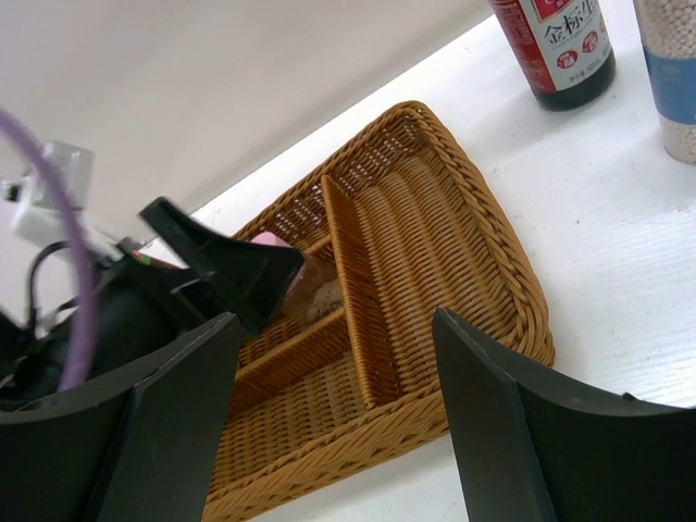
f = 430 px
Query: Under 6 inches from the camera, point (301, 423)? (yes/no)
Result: no
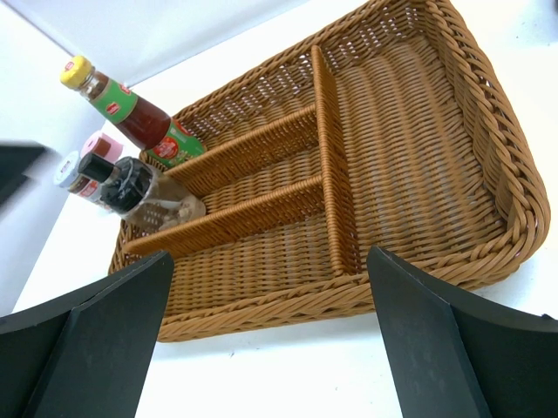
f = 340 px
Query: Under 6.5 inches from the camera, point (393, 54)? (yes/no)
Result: no
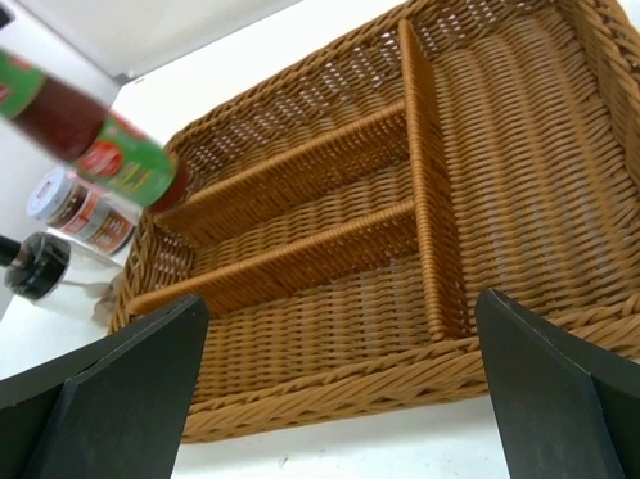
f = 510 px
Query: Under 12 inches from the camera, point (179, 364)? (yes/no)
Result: yes
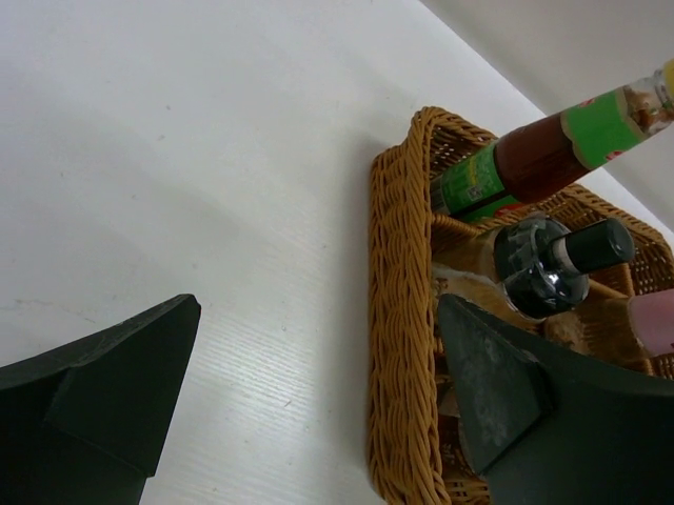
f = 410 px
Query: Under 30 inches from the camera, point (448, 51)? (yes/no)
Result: yes
